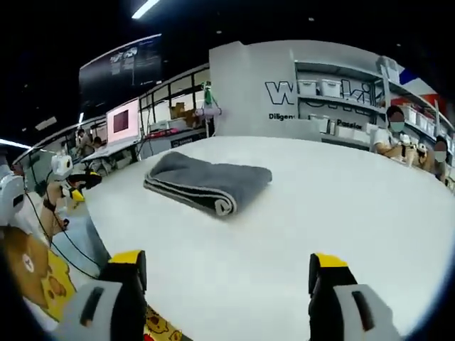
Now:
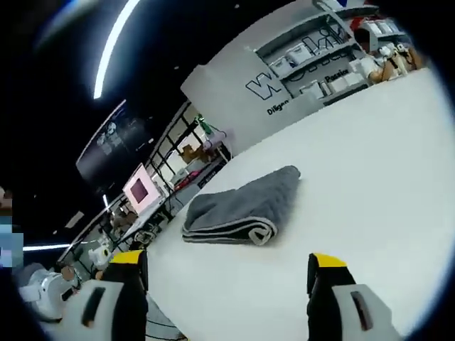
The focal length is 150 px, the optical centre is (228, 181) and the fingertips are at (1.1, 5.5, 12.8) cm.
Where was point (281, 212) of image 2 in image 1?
[244, 199]
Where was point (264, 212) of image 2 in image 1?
[233, 192]
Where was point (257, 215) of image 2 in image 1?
[226, 191]
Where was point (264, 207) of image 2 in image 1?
[234, 189]
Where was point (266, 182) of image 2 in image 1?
[242, 171]
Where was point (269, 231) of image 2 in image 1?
[229, 208]
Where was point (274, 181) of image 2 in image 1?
[249, 173]
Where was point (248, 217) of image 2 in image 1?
[218, 190]
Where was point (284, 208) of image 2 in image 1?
[247, 196]
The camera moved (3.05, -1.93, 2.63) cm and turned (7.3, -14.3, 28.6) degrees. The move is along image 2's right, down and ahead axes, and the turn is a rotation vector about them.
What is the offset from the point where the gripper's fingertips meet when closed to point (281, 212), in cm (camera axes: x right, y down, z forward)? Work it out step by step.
Same point in image 1: (244, 199)
Lens distortion: too large to triangulate
Estimated depth ≈ 22.7 cm
Right of the camera ≈ 8.4 cm
Down from the camera ≈ 5.0 cm
From the fingertips = (right, down, depth) − fingertips = (8.4, 5.0, 22.7) − (1.1, 5.5, 12.8) = (7.3, -0.5, 9.9) cm
Between the fingers? no
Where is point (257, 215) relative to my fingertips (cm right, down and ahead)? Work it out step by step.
Same point in image 1: (226, 191)
Lens distortion: small
Corrected for the turn = (226, 191) rotated by (-7.3, 14.3, -28.6) degrees = (273, 201)
Parallax in x = 273 − 257 = 16 px
Pixels from centre = 273 − 228 = 45 px
Depth = (focal length × move right − pixels from centre × move ahead) ÷ parallax = (150 × 3.05 − 45 × 2.63) ÷ 16 = (457.5 − 118.35) ÷ 16 = 339.15 ÷ 16 = 21.2 cm
Right of the camera = (x − centre x) × depth ÷ focal length = (257 − 228) × 21.2 ÷ 150 = 4.1 cm
Down from the camera = (y − centre y) × depth ÷ focal length = (215 − 181) × 21.2 ÷ 150 = 4.8 cm
From the fingertips = (right, down, depth) − fingertips = (4.1, 4.8, 21.2) − (1.1, 5.5, 12.8) = (3.0, -0.7, 8.4) cm
Between the fingers? no
